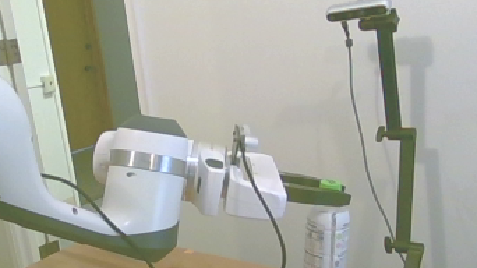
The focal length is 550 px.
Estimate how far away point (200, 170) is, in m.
0.73
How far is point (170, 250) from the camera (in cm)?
66.4
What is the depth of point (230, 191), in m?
0.69
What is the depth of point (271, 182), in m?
0.72
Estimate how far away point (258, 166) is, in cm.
78.4
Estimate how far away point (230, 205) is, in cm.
69.2
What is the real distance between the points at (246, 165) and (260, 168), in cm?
2.3
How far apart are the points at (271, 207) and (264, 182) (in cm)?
4.7
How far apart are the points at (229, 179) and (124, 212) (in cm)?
14.0
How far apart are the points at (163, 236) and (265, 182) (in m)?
0.16
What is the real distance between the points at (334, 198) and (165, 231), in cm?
25.1
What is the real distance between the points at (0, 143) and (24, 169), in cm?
3.8
